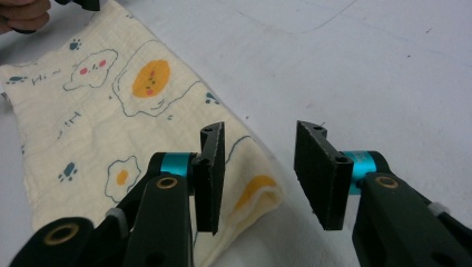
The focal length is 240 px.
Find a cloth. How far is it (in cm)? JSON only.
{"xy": [114, 104], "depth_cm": 19.7}
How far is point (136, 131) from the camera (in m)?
0.17
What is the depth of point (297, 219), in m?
0.11
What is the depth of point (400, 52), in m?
0.14
